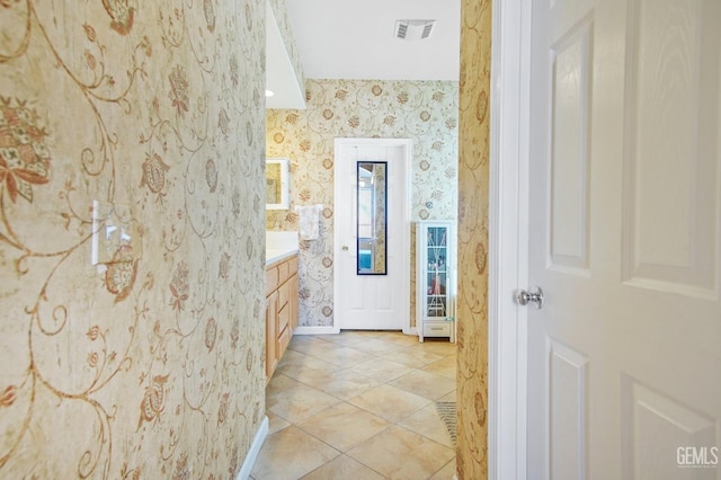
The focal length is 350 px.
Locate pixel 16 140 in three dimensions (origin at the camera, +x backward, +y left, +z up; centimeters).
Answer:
(-47, 47, 13)

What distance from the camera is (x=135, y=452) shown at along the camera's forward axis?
2.39 ft

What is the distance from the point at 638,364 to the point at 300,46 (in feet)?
10.9

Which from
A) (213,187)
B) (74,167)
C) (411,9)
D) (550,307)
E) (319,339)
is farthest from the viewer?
(319,339)

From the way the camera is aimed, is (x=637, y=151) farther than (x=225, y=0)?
No

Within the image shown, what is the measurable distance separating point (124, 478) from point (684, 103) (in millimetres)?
1254

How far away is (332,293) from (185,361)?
2.90 metres

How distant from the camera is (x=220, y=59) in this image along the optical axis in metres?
1.26

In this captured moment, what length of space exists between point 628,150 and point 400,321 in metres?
3.42

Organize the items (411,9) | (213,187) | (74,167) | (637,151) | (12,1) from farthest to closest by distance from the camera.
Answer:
(411,9) > (213,187) > (637,151) > (74,167) > (12,1)

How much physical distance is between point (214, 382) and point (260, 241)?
2.68 ft

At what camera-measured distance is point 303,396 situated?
2.39 meters

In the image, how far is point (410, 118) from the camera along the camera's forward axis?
12.6ft

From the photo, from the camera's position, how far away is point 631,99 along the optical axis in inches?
27.4

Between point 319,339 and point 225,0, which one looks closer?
point 225,0

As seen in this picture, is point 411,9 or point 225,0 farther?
point 411,9

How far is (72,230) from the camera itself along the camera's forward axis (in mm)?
565

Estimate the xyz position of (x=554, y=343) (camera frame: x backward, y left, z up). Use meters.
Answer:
(-0.95, -0.53, -0.28)

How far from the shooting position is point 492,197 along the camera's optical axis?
1.11 metres

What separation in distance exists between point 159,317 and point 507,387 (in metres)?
1.01

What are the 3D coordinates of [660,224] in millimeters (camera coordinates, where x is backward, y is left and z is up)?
(-640, -554, 28)

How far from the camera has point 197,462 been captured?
1.06 m

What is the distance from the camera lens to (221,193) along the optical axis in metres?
1.28
